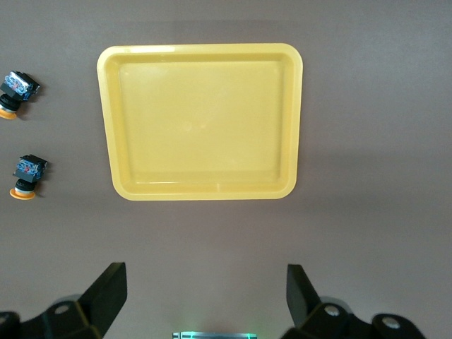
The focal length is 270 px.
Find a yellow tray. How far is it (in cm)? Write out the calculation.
Location: (201, 118)
Edge pixels: (104, 123), (299, 120)
Apparent size = √((299 - 104)² + (123 - 120)²) = 195 px
Physical size ≈ 33.3 cm
Distance = focal length × physical size / apparent size = 270 × 33.3 / 195 = 46.1 cm
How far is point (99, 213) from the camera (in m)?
0.543
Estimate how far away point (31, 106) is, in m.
0.485
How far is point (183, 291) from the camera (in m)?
0.596
